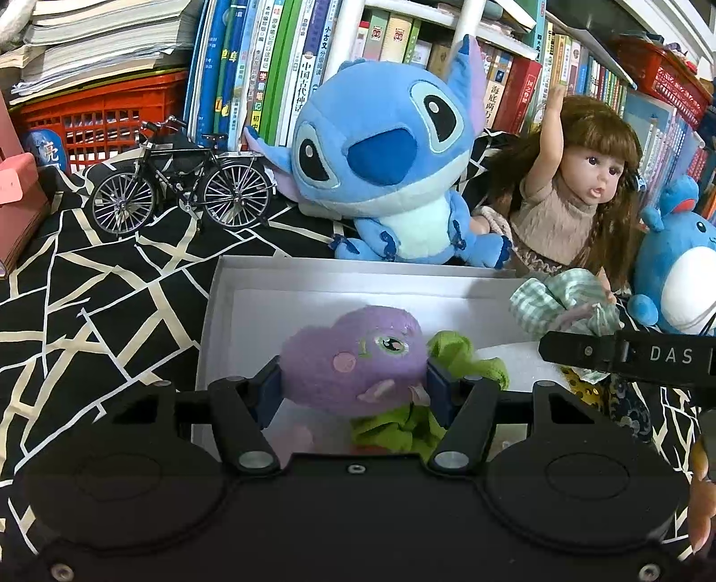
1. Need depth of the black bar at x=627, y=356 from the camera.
12.8 cm
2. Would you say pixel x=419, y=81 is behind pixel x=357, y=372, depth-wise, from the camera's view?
Yes
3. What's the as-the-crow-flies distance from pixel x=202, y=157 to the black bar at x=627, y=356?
35.1 cm
